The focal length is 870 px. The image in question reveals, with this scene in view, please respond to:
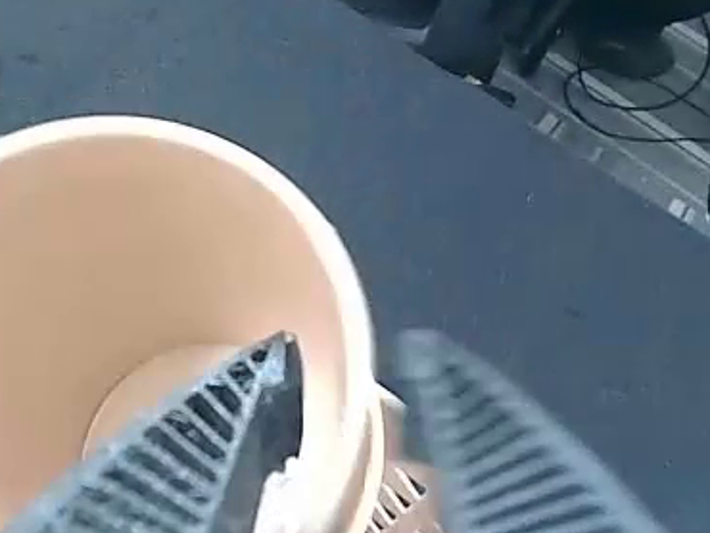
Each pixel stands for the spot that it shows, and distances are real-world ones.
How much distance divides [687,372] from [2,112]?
1.046 feet

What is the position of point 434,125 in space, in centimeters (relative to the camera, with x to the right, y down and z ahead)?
(3.8, -6.7, 41.1)

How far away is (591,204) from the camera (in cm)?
40.6

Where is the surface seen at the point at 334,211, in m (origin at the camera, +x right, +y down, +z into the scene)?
(-0.009, -0.024, 0.386)

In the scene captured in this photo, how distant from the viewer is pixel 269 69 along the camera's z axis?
0.410m

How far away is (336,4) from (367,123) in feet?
0.232

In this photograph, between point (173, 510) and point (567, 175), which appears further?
point (567, 175)

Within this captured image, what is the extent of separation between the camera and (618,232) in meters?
0.402

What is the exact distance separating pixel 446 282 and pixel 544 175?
0.076m

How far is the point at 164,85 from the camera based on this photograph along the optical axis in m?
0.398

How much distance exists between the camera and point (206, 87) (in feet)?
1.317

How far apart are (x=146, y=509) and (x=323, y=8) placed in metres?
0.366

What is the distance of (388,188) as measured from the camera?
1.291ft

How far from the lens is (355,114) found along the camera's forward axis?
0.407 meters

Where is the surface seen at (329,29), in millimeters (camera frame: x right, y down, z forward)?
(-13, -117, 424)

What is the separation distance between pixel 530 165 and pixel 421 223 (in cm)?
6.4

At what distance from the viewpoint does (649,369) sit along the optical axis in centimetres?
37.7

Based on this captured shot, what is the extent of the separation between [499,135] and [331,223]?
0.316 feet

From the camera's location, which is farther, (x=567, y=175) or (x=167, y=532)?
(x=567, y=175)

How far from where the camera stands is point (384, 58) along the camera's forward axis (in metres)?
0.422
